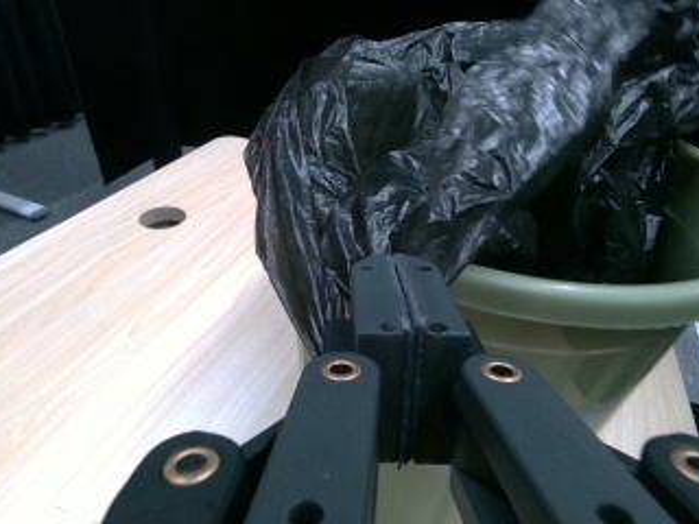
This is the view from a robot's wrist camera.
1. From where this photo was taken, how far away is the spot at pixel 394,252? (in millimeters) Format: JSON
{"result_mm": 129}
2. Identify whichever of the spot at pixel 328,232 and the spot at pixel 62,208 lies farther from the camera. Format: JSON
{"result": "spot at pixel 62,208"}
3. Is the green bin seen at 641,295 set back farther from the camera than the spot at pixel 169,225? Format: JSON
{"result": false}
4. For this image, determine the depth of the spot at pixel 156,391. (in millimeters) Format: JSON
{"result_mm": 332}
